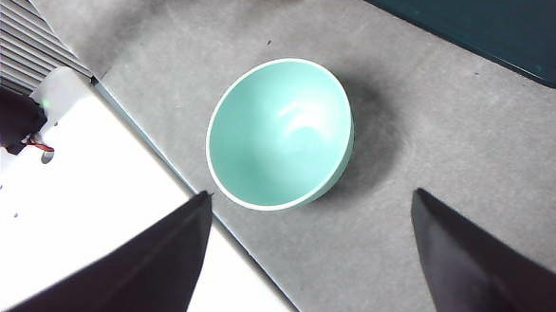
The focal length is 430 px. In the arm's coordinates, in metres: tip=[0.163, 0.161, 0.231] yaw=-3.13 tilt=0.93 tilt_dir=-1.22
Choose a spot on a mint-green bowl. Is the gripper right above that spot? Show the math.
Mint-green bowl: at (278, 133)
Where the gripper would land: (432, 276)
Offset right in the picture ≈ -0.117 m
Offset up in the picture ≈ 0.118 m
Picture right, in the arm's axes = (cos(yaw), sin(yaw)) = (cos(-3.13), sin(-3.13)) = (-1.000, -0.012)
Picture up, in the arm's axes = (-sin(yaw), cos(yaw)) = (0.012, -1.000)
Move = offset right × picture right + offset up × picture up = -0.117 × (-1.000, -0.012) + 0.118 × (0.012, -1.000) = (0.118, -0.117) m
New position = tip + move = (0.163, 0.161) + (0.118, -0.117) = (0.281, 0.044) m
Distance to move = √(0.118² + (-0.117)²) = 0.166 m
Lined up (within 0.02 m)? 0.166 ≥ 0.02, so no
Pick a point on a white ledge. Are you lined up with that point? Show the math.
White ledge: at (115, 227)
Where the gripper would land: (432, 276)
Offset right in the picture ≈ -0.287 m
Offset up in the picture ≈ 0.050 m
Picture right, in the arm's axes = (cos(yaw), sin(yaw)) = (cos(-3.13), sin(-3.13)) = (-1.000, -0.012)
Picture up, in the arm's axes = (-sin(yaw), cos(yaw)) = (0.012, -1.000)
Move = offset right × picture right + offset up × picture up = -0.287 × (-1.000, -0.012) + 0.050 × (0.012, -1.000) = (0.288, -0.047) m
New position = tip + move = (0.163, 0.161) + (0.288, -0.047) = (0.451, 0.114) m
Distance to move = √(0.288² + (-0.047)²) = 0.292 m
Lined up (within 0.02 m)? 0.292 ≥ 0.02, so no
